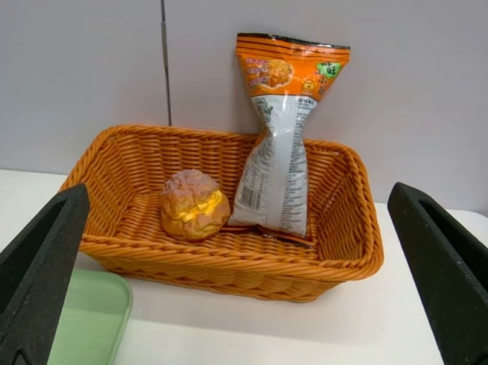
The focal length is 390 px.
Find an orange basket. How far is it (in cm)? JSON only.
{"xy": [244, 263], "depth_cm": 31.1}
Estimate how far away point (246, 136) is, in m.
0.451
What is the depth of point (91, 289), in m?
0.397
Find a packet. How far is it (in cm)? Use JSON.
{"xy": [290, 67], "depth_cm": 36.7}
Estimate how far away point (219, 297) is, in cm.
39.5
